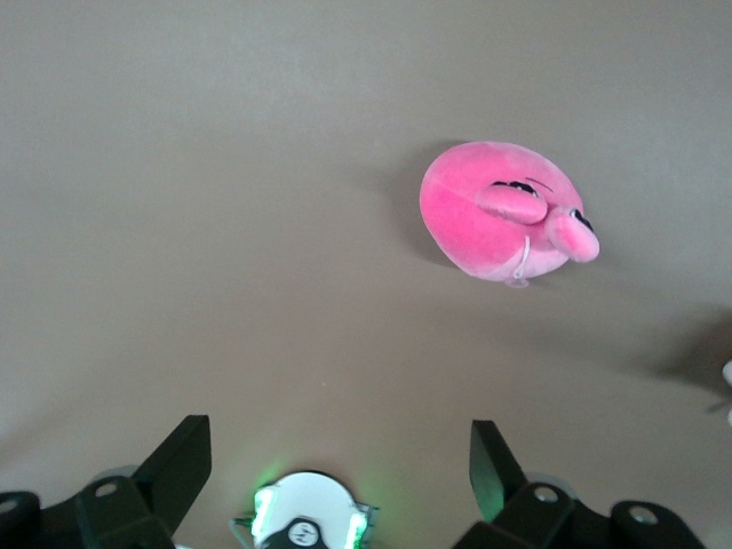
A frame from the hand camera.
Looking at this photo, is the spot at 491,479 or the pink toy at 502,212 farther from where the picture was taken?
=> Probably the pink toy at 502,212.
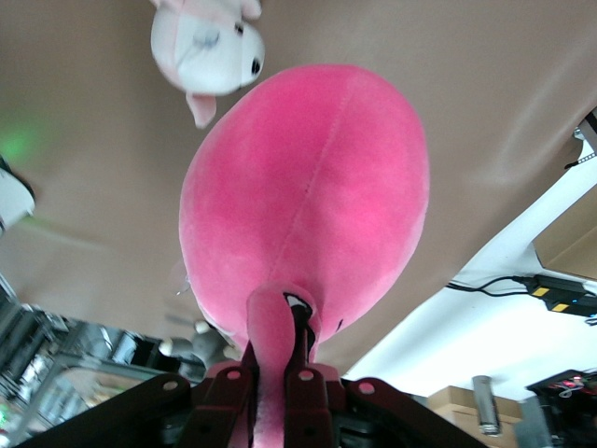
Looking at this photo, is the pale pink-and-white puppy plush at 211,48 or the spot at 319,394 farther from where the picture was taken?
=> Probably the pale pink-and-white puppy plush at 211,48.
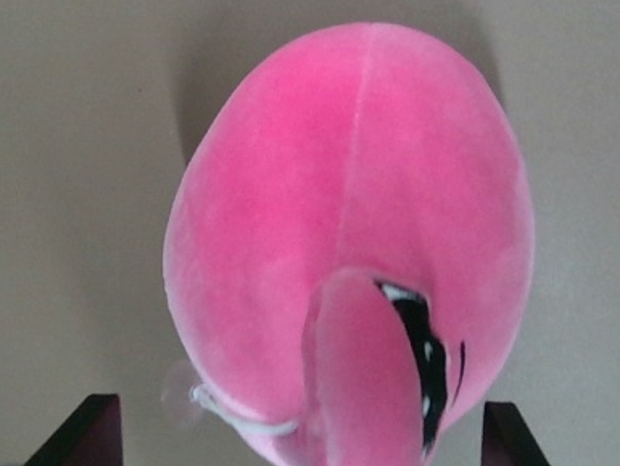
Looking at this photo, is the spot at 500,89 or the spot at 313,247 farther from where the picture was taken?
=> Probably the spot at 500,89.
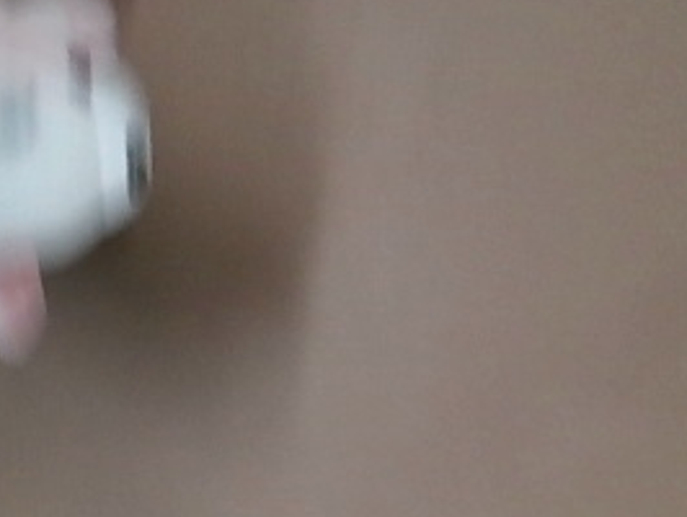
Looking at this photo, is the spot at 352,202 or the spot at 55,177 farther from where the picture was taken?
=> Probably the spot at 352,202.
